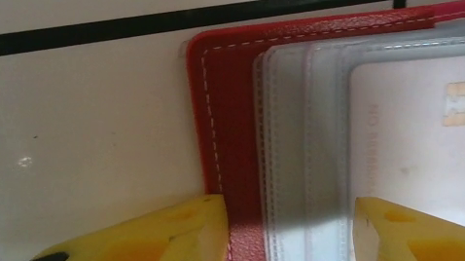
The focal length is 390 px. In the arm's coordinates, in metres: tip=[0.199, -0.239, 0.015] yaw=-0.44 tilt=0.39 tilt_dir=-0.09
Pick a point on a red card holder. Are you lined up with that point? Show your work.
Red card holder: at (221, 55)
Spot straight below the gripper: (287, 211)
Gap right in the image ≈ -0.013 m
Gap up in the image ≈ 0.040 m
Image right, in the arm's axes = (cos(yaw), sin(yaw)) = (cos(-0.44), sin(-0.44)) = (0.905, -0.426)
Image up, in the arm's axes = (-sin(yaw), cos(yaw)) = (0.426, 0.905)
Move = gap right × image right + gap up × image up = -0.013 × (0.905, -0.426) + 0.040 × (0.426, 0.905) = (0.005, 0.042) m
Target = tip + move = (0.199, -0.239) + (0.005, 0.042) = (0.204, -0.197) m
Length of the move = √(0.005² + 0.042²) = 0.042 m
Lined up (within 0.02 m)? 0.042 ≥ 0.02, so no
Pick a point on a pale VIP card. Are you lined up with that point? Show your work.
Pale VIP card: at (456, 135)
Spot straight below the gripper: (287, 211)
Gap right in the image ≈ 0.042 m
Gap up in the image ≈ 0.016 m
Image right, in the arm's axes = (cos(yaw), sin(yaw)) = (cos(-0.44), sin(-0.44)) = (0.905, -0.426)
Image up, in the arm's axes = (-sin(yaw), cos(yaw)) = (0.426, 0.905)
Move = gap right × image right + gap up × image up = 0.042 × (0.905, -0.426) + 0.016 × (0.426, 0.905) = (0.045, -0.003) m
Target = tip + move = (0.199, -0.239) + (0.045, -0.003) = (0.244, -0.242) m
Length of the move = √(0.045² + (-0.003)²) = 0.045 m
Lined up (within 0.02 m)? 0.045 ≥ 0.02, so no
